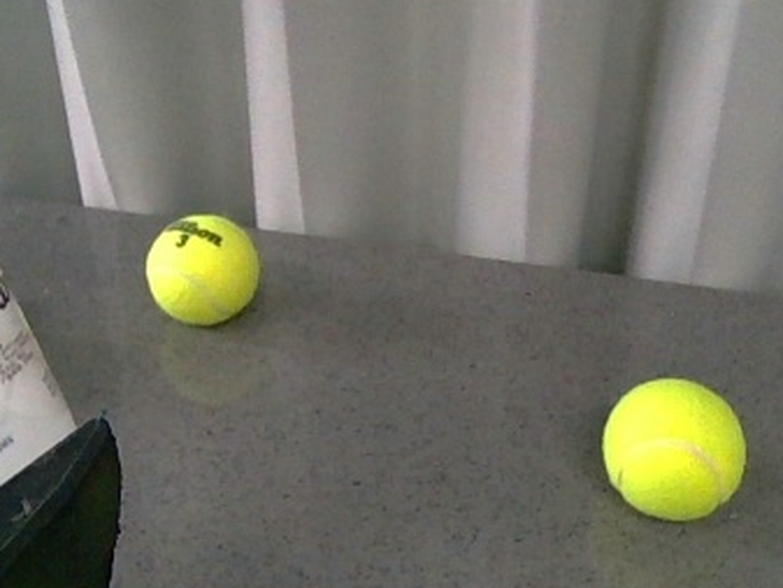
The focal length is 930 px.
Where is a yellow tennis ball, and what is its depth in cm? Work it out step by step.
Location: (674, 440)
Edge pixels: (602, 449), (744, 449)
Size in the image = 744 − 602 = 142 px
Actual size ≈ 6.6 cm
Distance = focal length × actual size / size in the image = 930 × 6.6 / 142 = 43.2 cm
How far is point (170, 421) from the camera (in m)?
0.517
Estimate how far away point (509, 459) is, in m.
0.495
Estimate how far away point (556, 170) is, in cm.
62.5
